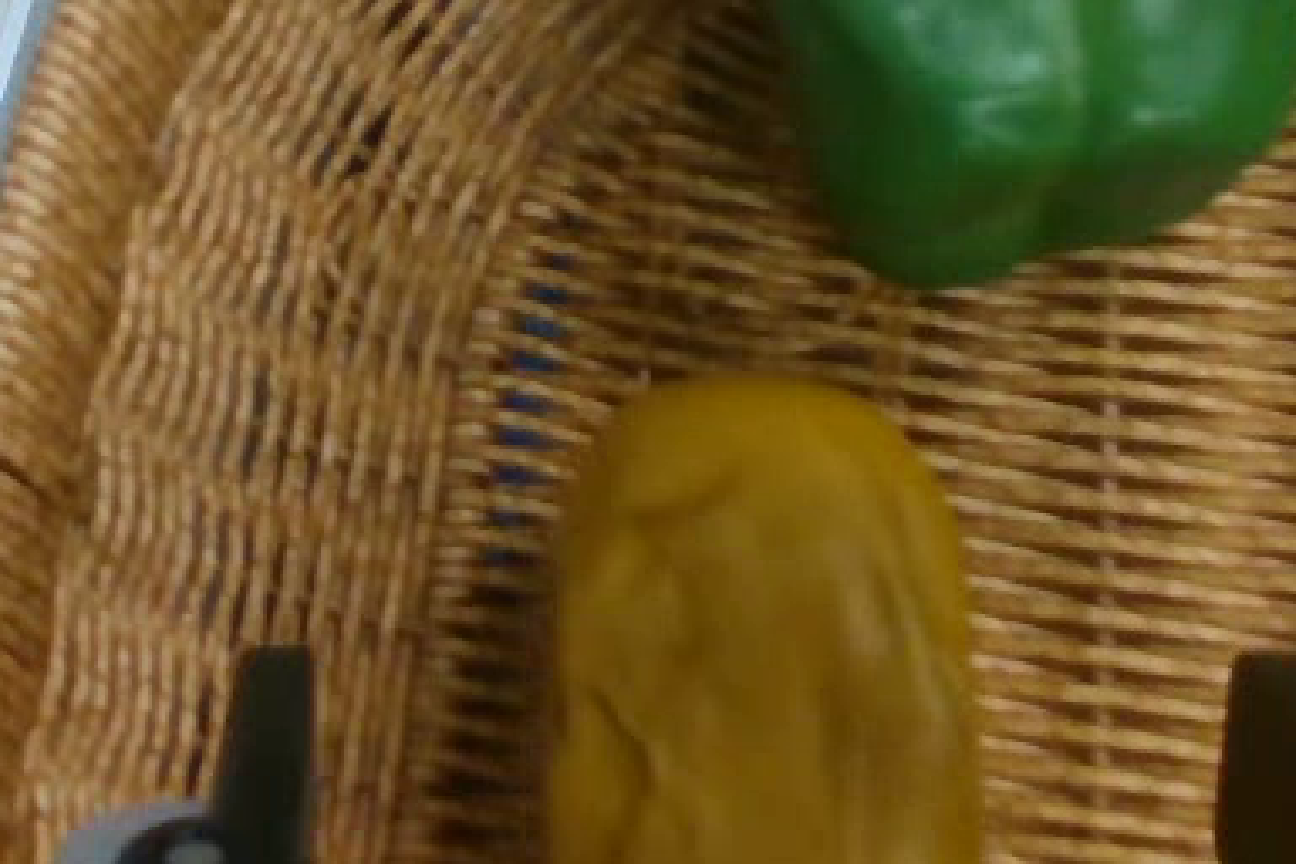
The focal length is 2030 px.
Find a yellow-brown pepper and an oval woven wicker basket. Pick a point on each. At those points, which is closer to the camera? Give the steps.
Yellow-brown pepper: pixel (777, 703), depth ≈ 21.9 cm
Oval woven wicker basket: pixel (251, 214), depth ≈ 27.5 cm
Depths: 21.9 < 27.5
Answer: yellow-brown pepper
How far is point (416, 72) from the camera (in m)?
0.291
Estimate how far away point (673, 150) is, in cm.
29.5
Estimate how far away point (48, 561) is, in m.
0.239
